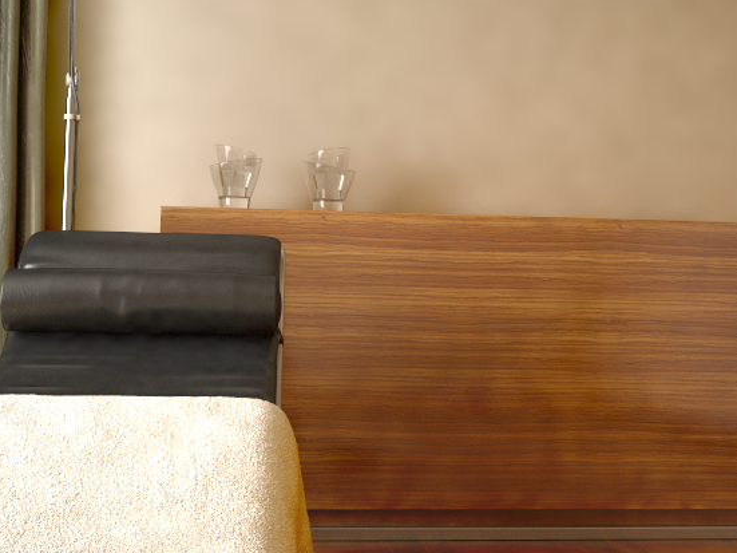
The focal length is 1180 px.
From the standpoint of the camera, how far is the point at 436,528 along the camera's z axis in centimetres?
327

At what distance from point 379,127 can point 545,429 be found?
109 centimetres

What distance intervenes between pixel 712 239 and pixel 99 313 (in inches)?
69.8

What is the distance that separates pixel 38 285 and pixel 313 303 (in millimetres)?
956

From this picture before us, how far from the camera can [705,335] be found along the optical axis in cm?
332

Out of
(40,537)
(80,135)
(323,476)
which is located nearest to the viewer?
(40,537)

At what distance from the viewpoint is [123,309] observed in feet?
8.05

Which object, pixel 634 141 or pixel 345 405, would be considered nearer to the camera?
pixel 345 405

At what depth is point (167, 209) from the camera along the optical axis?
3223mm

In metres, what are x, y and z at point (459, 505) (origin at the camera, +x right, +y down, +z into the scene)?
(0.25, 0.63, 3.26)

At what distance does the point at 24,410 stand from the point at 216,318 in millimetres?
977

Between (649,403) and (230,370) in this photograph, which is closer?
(230,370)

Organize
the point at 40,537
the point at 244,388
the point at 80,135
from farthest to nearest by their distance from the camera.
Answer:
the point at 80,135 → the point at 244,388 → the point at 40,537

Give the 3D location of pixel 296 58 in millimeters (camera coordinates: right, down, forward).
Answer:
(-226, -685, 3700)

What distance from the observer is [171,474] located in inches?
53.2

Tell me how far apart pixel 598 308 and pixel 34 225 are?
161 centimetres

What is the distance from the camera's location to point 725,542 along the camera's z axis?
3273 mm

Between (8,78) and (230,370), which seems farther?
(8,78)

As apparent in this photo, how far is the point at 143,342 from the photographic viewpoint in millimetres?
2519

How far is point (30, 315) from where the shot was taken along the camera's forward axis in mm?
2449

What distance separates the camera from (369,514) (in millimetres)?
3272

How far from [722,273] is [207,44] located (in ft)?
5.60

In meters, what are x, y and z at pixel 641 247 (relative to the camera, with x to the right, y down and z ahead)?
(0.77, -0.08, 3.31)
